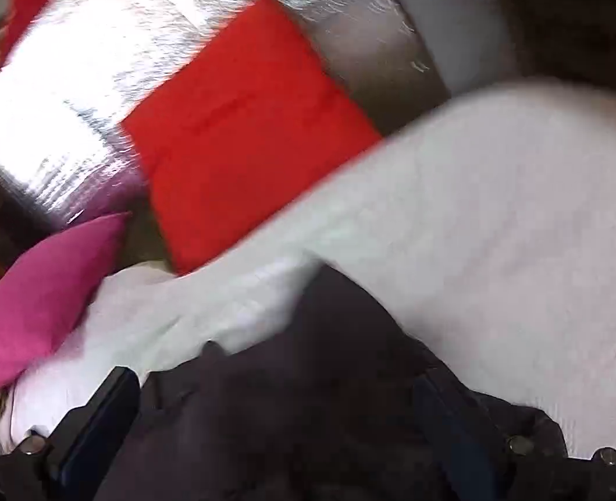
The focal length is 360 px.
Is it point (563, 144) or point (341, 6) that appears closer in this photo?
point (563, 144)

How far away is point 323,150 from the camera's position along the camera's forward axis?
1.670 feet

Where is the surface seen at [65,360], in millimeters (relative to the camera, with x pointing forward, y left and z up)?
(436, 366, -165)

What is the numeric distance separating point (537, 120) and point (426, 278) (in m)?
0.235

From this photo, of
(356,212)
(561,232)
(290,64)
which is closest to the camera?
(561,232)

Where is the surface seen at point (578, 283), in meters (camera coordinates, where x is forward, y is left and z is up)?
(0.171, -0.164, -0.017)

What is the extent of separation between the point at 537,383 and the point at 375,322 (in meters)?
0.116

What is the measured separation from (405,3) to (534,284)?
0.710 meters

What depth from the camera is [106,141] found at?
665mm

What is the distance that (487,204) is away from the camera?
10.71 inches

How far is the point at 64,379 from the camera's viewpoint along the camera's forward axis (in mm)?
422

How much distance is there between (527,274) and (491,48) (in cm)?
77.6

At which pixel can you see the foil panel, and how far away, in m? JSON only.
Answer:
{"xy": [173, 32], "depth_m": 0.565}

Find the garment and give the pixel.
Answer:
(312, 439)

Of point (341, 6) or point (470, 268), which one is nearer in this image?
point (470, 268)

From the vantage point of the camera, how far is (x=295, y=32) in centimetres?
54.3

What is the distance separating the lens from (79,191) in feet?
2.347

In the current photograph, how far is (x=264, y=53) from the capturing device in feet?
1.804

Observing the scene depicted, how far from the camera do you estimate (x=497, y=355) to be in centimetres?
17.9
